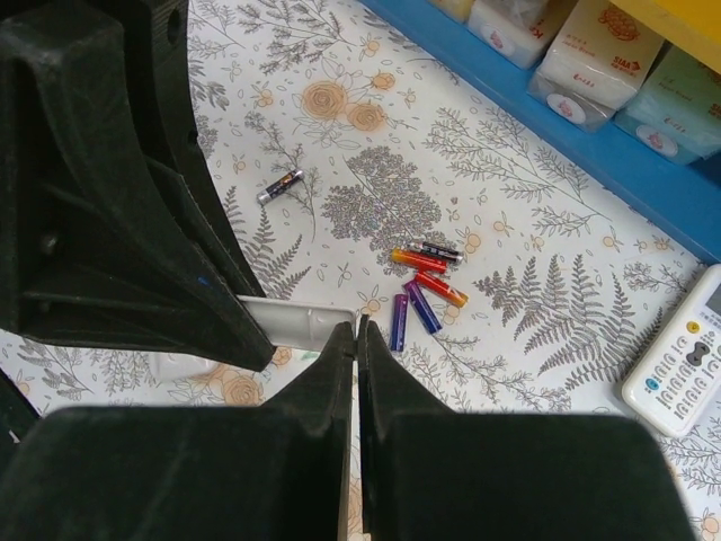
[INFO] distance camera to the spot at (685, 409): 29.7 cm
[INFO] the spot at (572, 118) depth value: 35.6 cm
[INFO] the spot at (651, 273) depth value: 34.5 cm
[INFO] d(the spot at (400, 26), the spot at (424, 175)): 14.7 cm
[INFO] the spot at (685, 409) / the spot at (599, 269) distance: 11.2 cm
